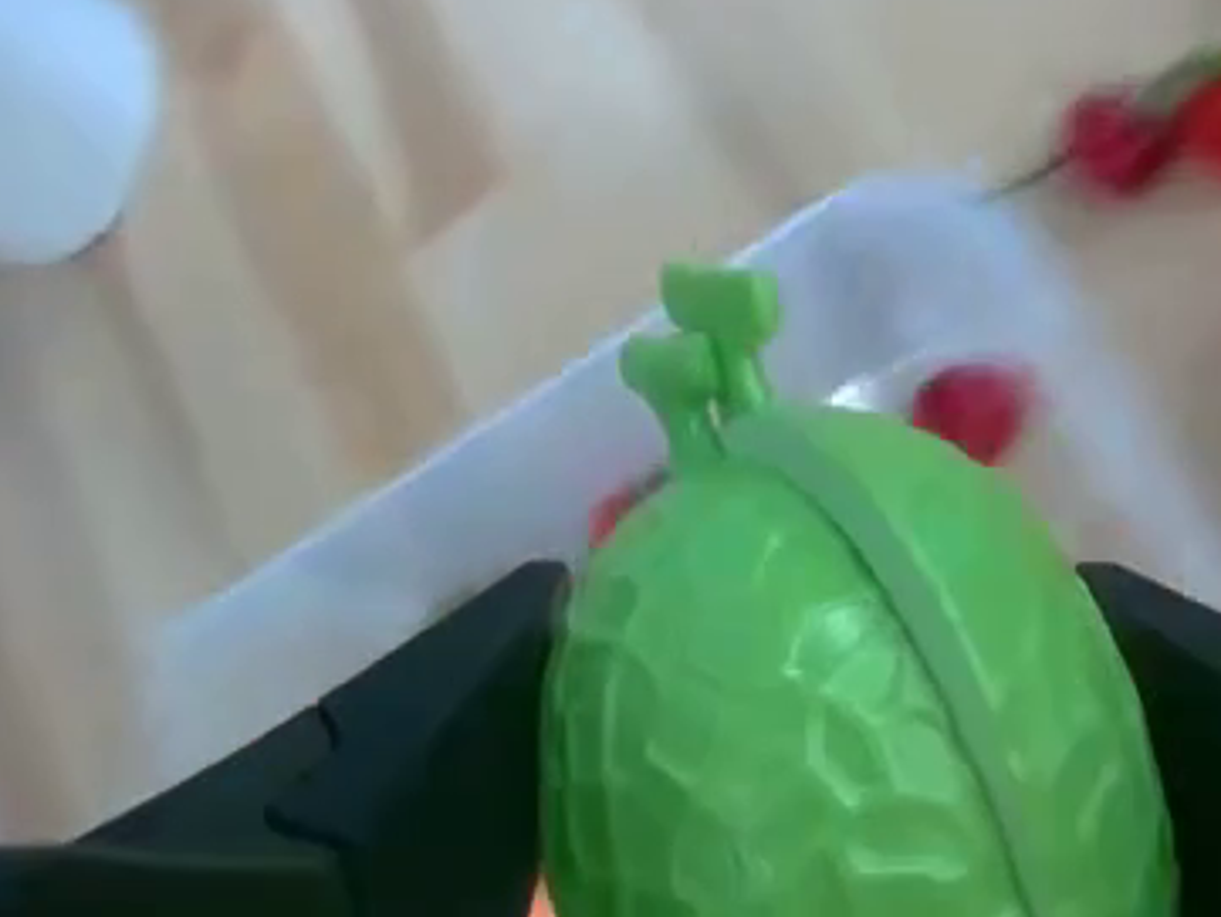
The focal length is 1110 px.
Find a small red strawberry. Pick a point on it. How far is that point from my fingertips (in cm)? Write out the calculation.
Where the fingertips would meet: at (855, 614), depth: about 10.9 cm
Small red strawberry: at (972, 404), depth: about 23.7 cm
Ahead = object depth - fingertip depth = 23.7 - 10.9 = 12.8 cm
Right of the fingertips: about 3.8 cm
Down from the fingertips: about -2.3 cm
Total distance = sqrt(ahead^2 + right^2 + down^2) = sqrt(12.8^2 + 3.8^2 + (-2.3)^2) = 13.5 cm
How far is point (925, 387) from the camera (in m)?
0.245
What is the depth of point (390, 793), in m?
0.062
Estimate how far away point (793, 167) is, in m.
0.266
